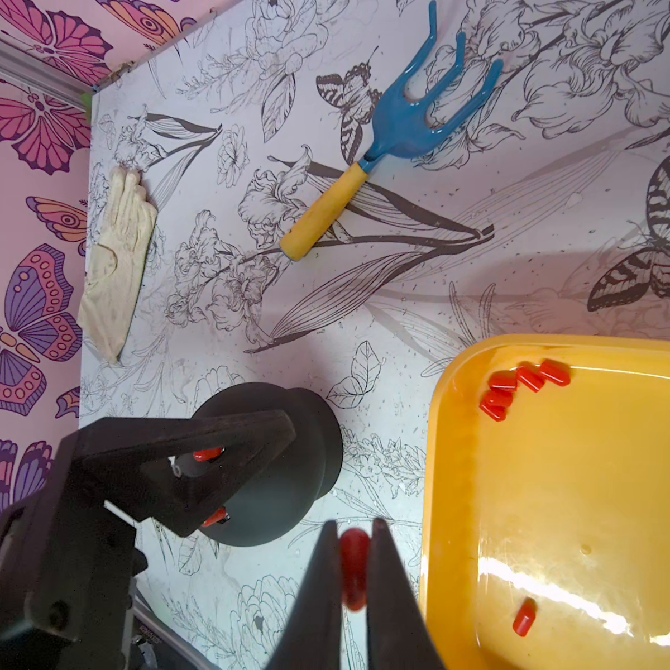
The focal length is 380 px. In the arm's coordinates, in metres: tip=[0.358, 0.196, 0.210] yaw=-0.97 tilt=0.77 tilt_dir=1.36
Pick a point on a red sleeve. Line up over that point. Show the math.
Red sleeve: at (354, 572)
Spot straight below the gripper: (515, 426)
Offset right in the image: about 0.007 m, after correcting for the viewing angle (in raw pixels, the point is left of the landing spot)
Offset up in the image: about 0.000 m
Image right, in the arm's axes = (cos(yaw), sin(yaw)) = (cos(-0.97), sin(-0.97)) = (0.565, -0.825)
Image up, in the arm's axes = (-sin(yaw), cos(yaw)) = (0.825, 0.565)
Move = offset right * image right + offset up * image up = 0.007 * (0.565, -0.825) + 0.000 * (0.825, 0.565) = (0.004, -0.006) m
Target = tip + move = (0.358, 0.196) + (0.004, -0.006) = (0.362, 0.190) m
Length of the move = sqrt(0.004^2 + (-0.006)^2) = 0.007 m
Lined up to begin with (within 0.02 m)? 0.007 < 0.02, so yes
